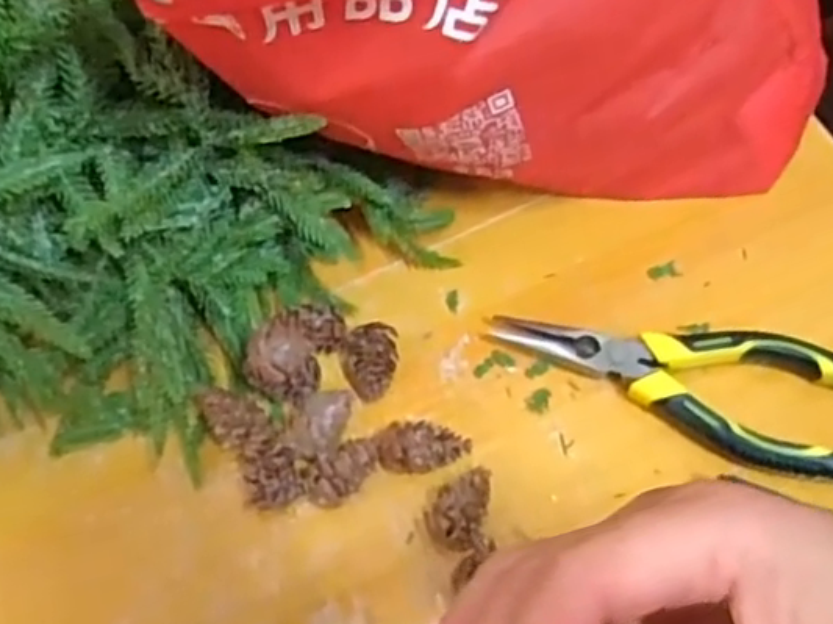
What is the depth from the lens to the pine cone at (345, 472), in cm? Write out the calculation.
Opposite edges: (308, 496), (374, 446)
True size across the view: about 3.5 cm
Apparent size = sqrt((374 - 308)^2 + (496 - 446)^2) = 83 px
Focal length: about 940 px
Depth = focal length * true size / apparent size = 940 * 3.5 / 83 = 39.6 cm
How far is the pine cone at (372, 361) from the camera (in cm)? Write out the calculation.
Opposite edges: (369, 322), (369, 401)
True size across the view: about 3.6 cm
Apparent size = 401 - 322 = 79 px
Depth = focal length * true size / apparent size = 940 * 3.6 / 79 = 42.8 cm
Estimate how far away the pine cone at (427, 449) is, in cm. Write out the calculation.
Opposite edges: (375, 449), (471, 445)
True size across the view: about 4.1 cm
Apparent size = sqrt((471 - 375)^2 + (449 - 445)^2) = 96 px
Depth = focal length * true size / apparent size = 940 * 4.1 / 96 = 40.1 cm
